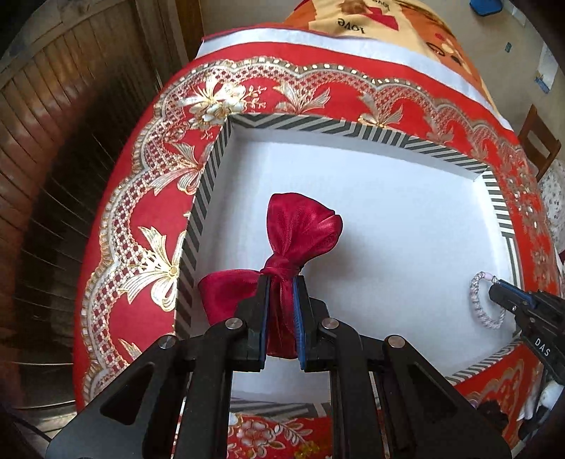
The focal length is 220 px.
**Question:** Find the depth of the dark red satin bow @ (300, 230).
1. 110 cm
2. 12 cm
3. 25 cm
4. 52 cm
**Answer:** 2

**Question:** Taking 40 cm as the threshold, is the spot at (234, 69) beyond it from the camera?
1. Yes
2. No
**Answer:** 2

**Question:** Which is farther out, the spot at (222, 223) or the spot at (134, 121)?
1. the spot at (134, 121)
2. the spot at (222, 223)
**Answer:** 1

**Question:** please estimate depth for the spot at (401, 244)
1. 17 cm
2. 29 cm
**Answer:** 1

